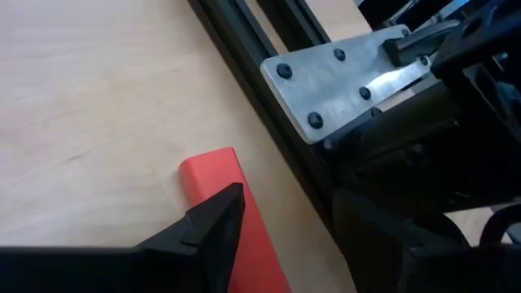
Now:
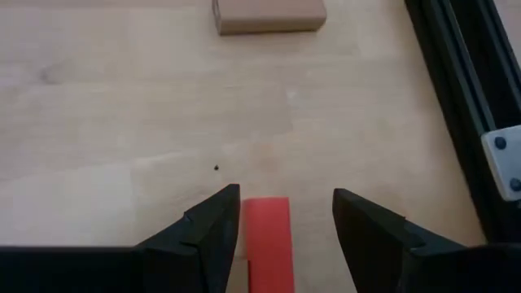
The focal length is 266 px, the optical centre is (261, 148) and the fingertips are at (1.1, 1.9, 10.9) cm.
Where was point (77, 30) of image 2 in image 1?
out of view
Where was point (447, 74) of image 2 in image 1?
out of view
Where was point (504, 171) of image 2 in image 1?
[295, 105]
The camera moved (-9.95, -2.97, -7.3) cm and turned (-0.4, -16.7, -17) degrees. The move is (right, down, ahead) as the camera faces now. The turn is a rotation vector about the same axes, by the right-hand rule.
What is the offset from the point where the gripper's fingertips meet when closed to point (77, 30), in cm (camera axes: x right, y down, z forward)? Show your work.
Match in image 1: out of view, so can't triangulate
Depth ≈ 15.7 cm
Right of the camera ≈ -11.0 cm
Down from the camera ≈ -7.1 cm
From the fingertips = (right, down, depth) - fingertips = (-11.0, -7.1, 15.7) - (1.1, 1.9, 10.9) = (-12.1, -9.0, 4.8) cm
Between the fingers? no
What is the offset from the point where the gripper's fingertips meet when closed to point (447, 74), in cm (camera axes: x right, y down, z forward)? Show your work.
Match in image 1: out of view, so can't triangulate
Depth ≈ 20.9 cm
Right of the camera ≈ 14.8 cm
Down from the camera ≈ -5.9 cm
From the fingertips = (right, down, depth) - fingertips = (14.8, -5.9, 20.9) - (1.1, 1.9, 10.9) = (13.7, -7.8, 10.0) cm
Between the fingers? no
